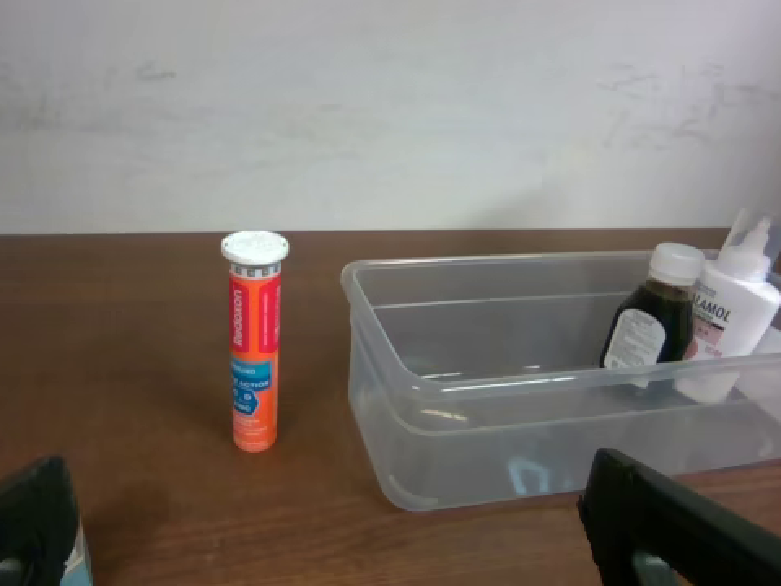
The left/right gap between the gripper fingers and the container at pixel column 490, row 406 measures 3.0 inches to the right.
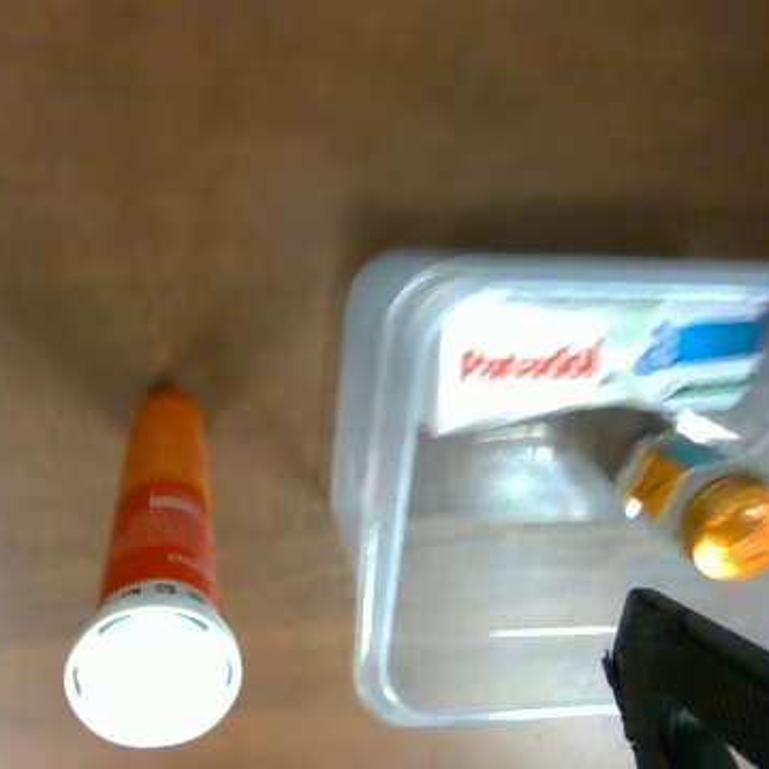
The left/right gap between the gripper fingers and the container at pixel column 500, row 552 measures 3.8 inches to the right.
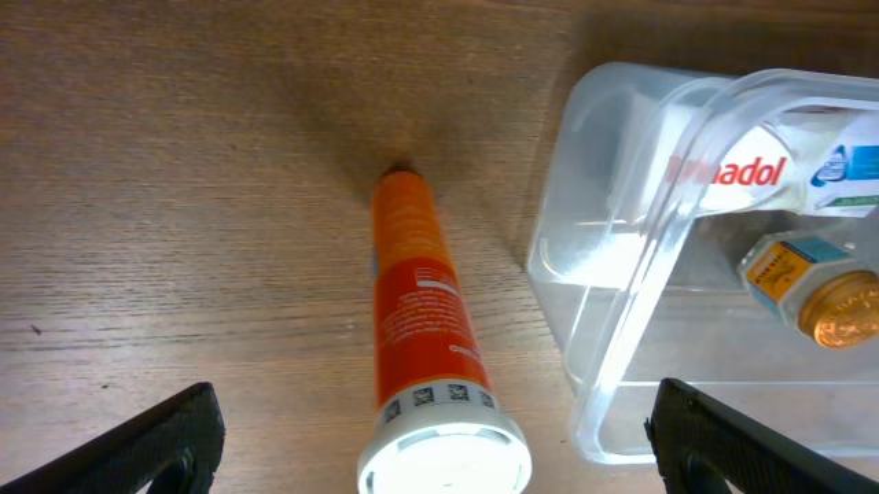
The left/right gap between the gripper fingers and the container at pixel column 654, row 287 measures 2.3 inches to the right.
